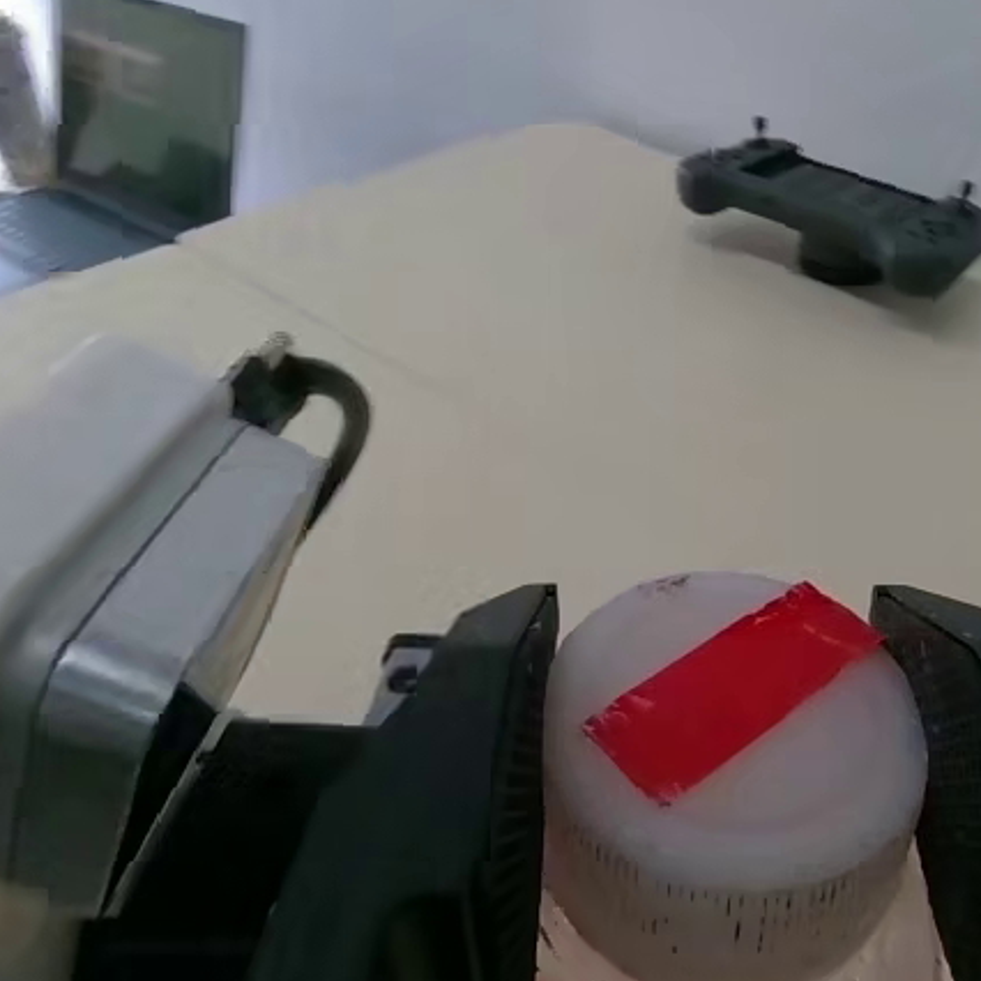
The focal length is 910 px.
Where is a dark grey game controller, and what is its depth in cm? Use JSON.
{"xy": [871, 231], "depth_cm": 54.2}
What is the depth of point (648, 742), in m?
0.08
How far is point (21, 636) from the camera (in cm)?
7.1
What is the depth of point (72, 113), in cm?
102.9
